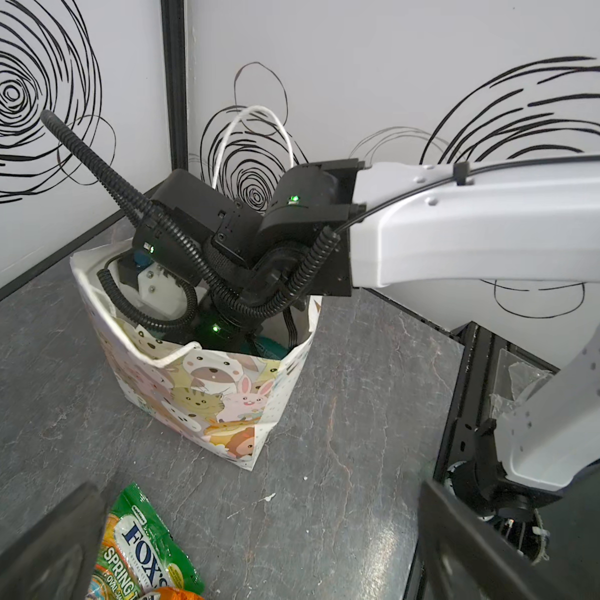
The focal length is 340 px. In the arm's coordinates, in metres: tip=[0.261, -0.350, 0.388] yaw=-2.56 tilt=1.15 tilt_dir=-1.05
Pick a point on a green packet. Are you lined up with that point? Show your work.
Green packet: at (142, 561)
Going straight down, the gripper lands at: (215, 568)
Offset right in the picture ≈ -0.078 m
Offset up in the picture ≈ 0.003 m
Picture right, in the arm's axes = (cos(yaw), sin(yaw)) = (cos(-2.56), sin(-2.56)) = (-0.836, -0.549)
Picture up, in the arm's axes = (-sin(yaw), cos(yaw)) = (0.549, -0.836)
Move = offset right × picture right + offset up × picture up = -0.078 × (-0.836, -0.549) + 0.003 × (0.549, -0.836) = (0.067, 0.040) m
New position = tip + move = (0.261, -0.350) + (0.067, 0.040) = (0.328, -0.310) m
Distance to move = √(0.067² + 0.040²) = 0.078 m
Lined up (within 0.02 m)? 0.078 ≥ 0.02, so no
